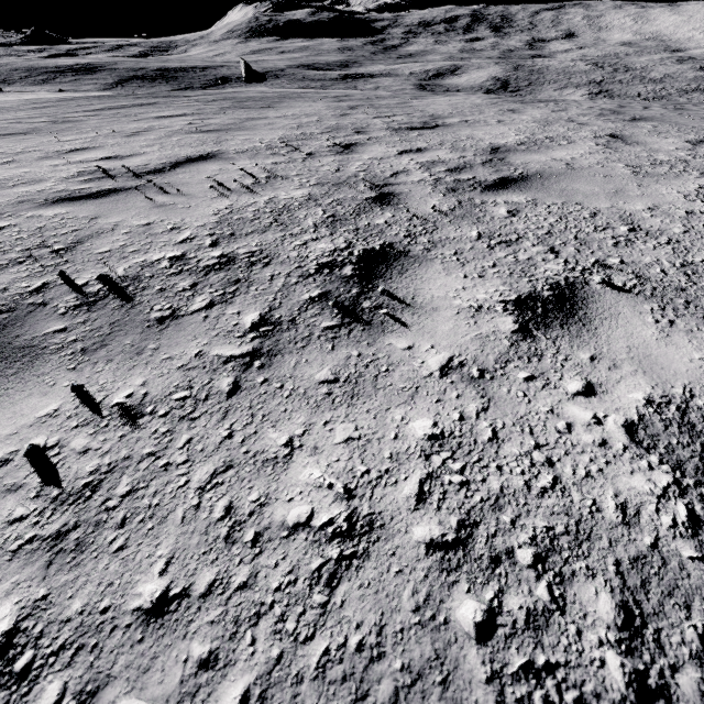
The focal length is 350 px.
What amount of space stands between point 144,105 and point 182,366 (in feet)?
44.1

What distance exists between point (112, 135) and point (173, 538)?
791 centimetres

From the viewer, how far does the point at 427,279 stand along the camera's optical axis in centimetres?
208

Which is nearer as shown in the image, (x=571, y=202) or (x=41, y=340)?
(x=41, y=340)

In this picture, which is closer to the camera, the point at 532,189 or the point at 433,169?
the point at 532,189

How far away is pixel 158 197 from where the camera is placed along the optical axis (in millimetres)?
3393

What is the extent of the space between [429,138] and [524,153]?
69.7 inches

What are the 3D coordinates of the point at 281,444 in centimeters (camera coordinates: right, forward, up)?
(-24, 121, -32)

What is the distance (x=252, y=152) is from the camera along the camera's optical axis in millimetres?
5113

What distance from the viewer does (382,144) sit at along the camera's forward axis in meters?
5.43

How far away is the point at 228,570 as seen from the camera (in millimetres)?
917

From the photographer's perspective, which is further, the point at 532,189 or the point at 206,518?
the point at 532,189

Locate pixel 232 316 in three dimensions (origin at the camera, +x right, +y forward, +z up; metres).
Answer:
(-0.62, 1.84, 0.19)

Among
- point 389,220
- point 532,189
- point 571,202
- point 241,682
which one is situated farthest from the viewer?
point 532,189

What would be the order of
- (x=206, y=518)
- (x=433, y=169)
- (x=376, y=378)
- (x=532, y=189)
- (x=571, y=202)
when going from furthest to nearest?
(x=433, y=169) > (x=532, y=189) > (x=571, y=202) > (x=376, y=378) > (x=206, y=518)

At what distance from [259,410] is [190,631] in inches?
26.4

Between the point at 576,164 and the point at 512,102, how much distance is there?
798 cm

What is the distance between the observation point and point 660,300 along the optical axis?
1.83 metres

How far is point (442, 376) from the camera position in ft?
4.75

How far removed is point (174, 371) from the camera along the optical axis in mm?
1524

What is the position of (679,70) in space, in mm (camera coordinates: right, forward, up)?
(71760, 77188, 61629)

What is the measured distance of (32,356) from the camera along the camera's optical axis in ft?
5.31

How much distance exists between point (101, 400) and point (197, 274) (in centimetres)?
104
